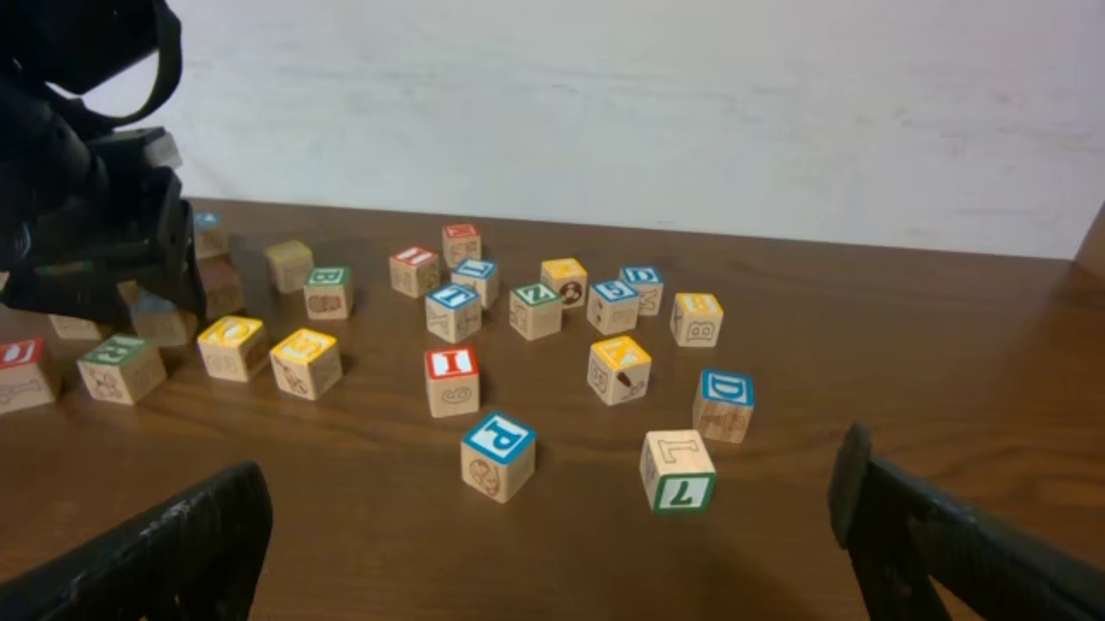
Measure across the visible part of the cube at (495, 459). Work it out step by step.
Physical size: about 4.2 cm
Opposite edges: (479, 491), (516, 421)
Size in pixels = sqrt((516 - 479)^2 + (491 - 421)^2) = 79 px
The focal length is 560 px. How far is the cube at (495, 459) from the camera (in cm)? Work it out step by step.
Distance = focal length * physical size / size in pixels = 560 * 4.2 / 79 = 29.8 cm
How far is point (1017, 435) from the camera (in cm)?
36.5
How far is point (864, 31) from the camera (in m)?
0.51
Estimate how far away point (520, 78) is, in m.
0.55
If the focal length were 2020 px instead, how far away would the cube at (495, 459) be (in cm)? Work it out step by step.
Distance = focal length * physical size / size in pixels = 2020 * 4.2 / 79 = 107.4 cm
